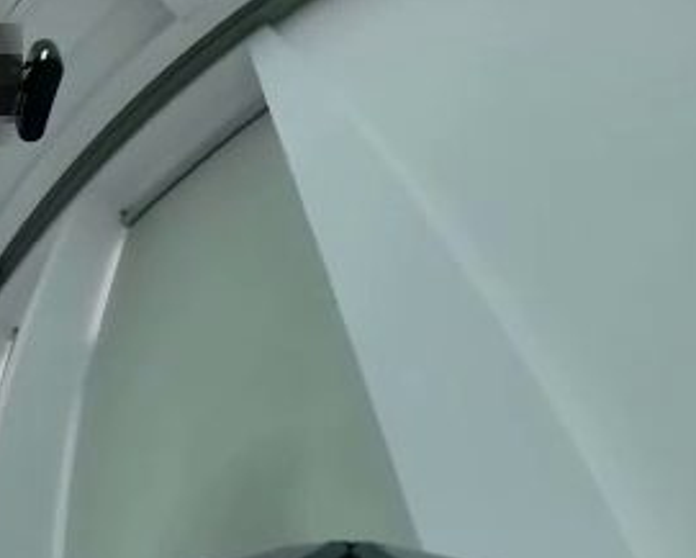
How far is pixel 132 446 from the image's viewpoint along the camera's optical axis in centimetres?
66.4

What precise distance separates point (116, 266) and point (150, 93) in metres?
0.691

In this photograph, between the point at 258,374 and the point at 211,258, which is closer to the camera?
the point at 258,374

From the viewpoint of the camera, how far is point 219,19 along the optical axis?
1169 mm

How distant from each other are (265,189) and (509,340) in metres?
0.832

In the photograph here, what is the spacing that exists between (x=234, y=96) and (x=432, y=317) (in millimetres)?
1277

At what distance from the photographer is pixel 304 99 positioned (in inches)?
24.12

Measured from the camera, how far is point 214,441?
1.873 ft

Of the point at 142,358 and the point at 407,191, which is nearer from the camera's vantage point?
the point at 407,191

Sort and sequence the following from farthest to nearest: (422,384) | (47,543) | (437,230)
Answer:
(47,543)
(437,230)
(422,384)

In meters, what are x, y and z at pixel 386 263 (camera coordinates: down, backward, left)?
(-0.012, -0.304, -0.030)

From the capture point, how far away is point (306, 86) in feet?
2.121

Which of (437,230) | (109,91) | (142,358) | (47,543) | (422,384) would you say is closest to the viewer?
(422,384)

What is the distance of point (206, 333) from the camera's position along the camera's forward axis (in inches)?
29.25

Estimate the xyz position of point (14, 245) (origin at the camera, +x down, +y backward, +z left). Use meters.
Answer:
(-0.222, -1.516, 1.551)

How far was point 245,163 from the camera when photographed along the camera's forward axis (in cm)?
110.6

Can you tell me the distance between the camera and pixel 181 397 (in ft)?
2.204

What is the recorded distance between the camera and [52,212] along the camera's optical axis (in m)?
1.474

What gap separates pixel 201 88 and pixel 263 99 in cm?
20.8

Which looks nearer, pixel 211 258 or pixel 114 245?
pixel 211 258

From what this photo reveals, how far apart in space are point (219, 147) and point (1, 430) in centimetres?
105.4

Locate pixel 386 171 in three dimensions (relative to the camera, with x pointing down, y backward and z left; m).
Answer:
(-0.107, -0.383, -0.037)

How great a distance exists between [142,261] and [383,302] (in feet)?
3.441
